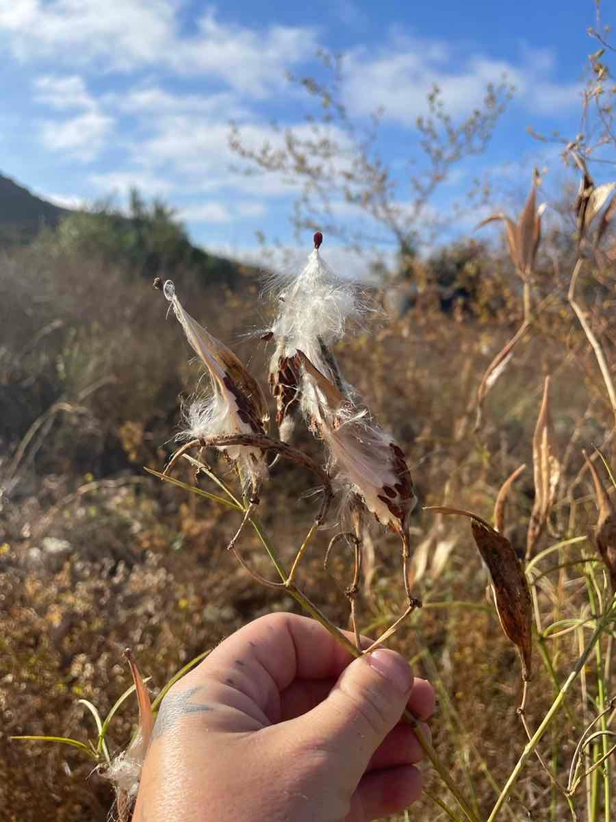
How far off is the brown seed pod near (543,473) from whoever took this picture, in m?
0.385 m

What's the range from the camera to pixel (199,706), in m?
0.351 m

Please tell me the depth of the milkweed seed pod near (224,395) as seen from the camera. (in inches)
12.1 in

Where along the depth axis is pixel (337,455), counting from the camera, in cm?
30.5 cm

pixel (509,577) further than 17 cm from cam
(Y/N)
Y

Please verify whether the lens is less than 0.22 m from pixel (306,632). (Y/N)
N

